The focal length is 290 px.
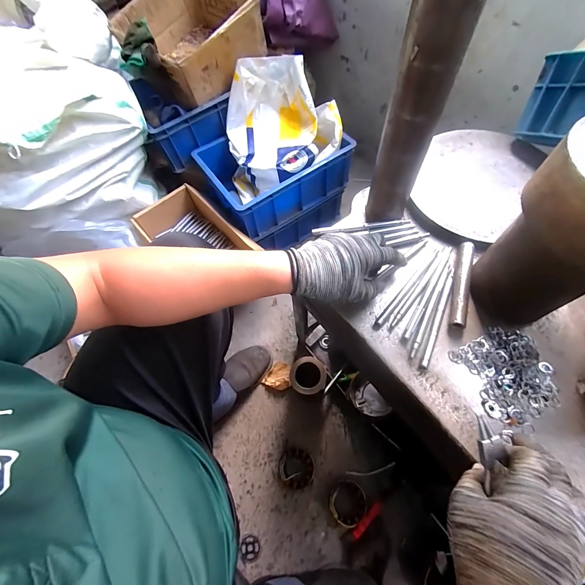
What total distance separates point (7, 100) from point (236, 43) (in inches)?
21.17

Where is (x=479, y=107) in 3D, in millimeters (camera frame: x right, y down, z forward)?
(518, -511, 814)

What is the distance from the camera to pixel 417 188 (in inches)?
19.84

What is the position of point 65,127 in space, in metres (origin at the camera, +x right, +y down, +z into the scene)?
(-0.526, -0.382, 0.681)

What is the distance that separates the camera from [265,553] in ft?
2.15

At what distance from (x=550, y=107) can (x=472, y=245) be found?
271mm

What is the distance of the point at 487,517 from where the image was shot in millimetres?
252

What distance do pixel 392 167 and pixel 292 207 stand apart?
1.588 ft

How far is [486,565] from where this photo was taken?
0.24 meters

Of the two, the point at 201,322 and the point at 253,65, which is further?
the point at 253,65

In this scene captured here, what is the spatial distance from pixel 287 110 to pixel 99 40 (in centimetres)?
50.6

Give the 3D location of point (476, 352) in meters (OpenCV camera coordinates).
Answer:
(0.246, 0.081, 0.394)

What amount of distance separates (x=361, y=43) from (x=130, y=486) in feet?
4.28

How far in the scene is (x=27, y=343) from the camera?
0.894 feet

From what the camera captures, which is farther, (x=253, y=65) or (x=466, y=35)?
(x=253, y=65)

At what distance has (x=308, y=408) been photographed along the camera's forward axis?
2.565 ft

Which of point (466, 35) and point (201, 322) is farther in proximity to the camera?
point (201, 322)

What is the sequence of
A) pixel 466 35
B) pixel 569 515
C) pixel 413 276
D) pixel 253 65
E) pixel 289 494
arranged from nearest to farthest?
pixel 569 515
pixel 466 35
pixel 413 276
pixel 289 494
pixel 253 65

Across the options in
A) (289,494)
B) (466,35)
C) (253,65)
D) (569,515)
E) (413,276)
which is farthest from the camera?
(253,65)

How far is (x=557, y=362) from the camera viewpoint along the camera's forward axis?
38.5cm

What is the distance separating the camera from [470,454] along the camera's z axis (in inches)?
13.68

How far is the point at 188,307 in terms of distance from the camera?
384 millimetres

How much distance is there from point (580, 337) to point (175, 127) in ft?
3.12
